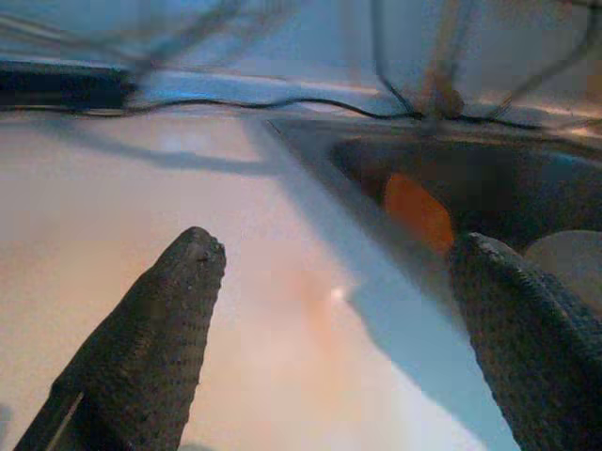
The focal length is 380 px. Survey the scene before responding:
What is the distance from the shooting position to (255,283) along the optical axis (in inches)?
7.18

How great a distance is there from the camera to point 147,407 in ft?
0.202

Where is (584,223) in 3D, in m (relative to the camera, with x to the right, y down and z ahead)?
(0.400, -0.007, 0.540)

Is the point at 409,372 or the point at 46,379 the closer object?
the point at 46,379

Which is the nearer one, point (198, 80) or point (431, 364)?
point (431, 364)

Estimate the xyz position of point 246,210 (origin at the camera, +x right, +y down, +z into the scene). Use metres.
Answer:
(-0.036, -0.011, 0.245)

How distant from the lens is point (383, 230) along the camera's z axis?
24.5 cm

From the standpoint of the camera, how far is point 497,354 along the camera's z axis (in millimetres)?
78

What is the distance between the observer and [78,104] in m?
0.365

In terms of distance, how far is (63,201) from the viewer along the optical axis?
0.223 metres

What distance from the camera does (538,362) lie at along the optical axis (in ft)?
0.219

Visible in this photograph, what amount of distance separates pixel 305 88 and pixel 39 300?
0.412m

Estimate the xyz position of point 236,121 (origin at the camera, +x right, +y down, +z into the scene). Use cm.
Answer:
(-7.1, -11.3, 40.8)

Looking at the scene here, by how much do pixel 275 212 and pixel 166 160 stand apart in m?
0.110

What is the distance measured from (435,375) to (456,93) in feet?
1.371

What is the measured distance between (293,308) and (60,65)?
36.4cm

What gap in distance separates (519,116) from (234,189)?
58.1cm

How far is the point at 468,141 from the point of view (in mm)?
511

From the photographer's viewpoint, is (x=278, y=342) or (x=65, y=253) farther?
(x=65, y=253)

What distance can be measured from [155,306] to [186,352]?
14 millimetres

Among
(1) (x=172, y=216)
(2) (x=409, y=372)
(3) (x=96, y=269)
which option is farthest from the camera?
(1) (x=172, y=216)

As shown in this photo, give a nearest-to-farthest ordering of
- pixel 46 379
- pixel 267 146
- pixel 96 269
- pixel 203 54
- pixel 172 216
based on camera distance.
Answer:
pixel 46 379, pixel 96 269, pixel 172 216, pixel 267 146, pixel 203 54

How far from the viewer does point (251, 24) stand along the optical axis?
0.429 metres
